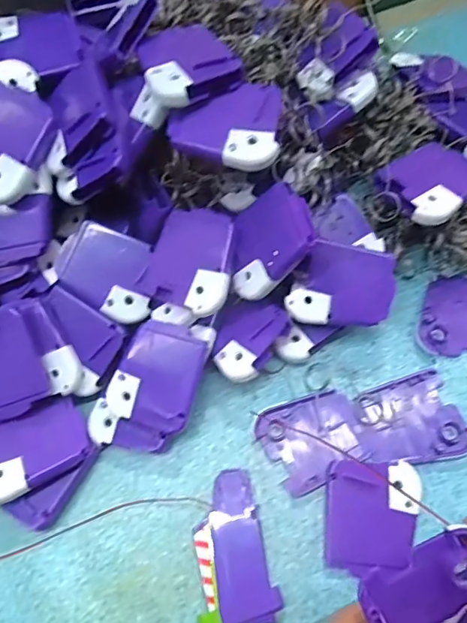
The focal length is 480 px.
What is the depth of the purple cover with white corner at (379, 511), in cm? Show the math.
Opposite edges: (358, 463), (358, 577)
True size ≈ 6.5 cm
Size in pixels = 577 − 463 = 114 px
Depth = focal length × true size / size in pixels = 480 × 6.5 / 114 = 27.4 cm
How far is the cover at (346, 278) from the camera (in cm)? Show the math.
Opposite edges: (284, 297), (393, 297)
True size ≈ 6.8 cm
Size in pixels = 393 − 284 = 109 px
Depth = focal length × true size / size in pixels = 480 × 6.8 / 109 = 29.9 cm
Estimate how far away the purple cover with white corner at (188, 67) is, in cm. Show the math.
Opposite edges: (145, 81), (227, 46)
True size ≈ 5.0 cm
Size in pixels = √((227 − 145)² + (81 − 46)²) = 89 px
Depth = focal length × true size / size in pixels = 480 × 5.0 / 89 = 27.0 cm
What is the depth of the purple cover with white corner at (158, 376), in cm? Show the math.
Opposite edges: (184, 325), (146, 429)
True size ≈ 6.6 cm
Size in pixels = √((184 − 146)² + (429 − 325)²) = 111 px
Depth = focal length × true size / size in pixels = 480 × 6.6 / 111 = 28.5 cm
